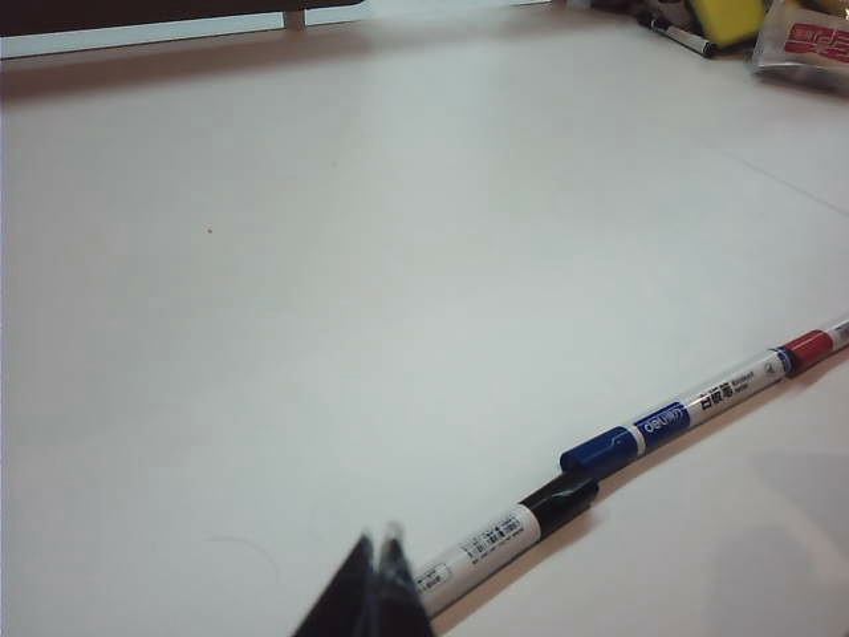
**Question:** Is the black-capped marker at (496,536) less than 8 cm from the gripper's fingertips?
**Answer:** No

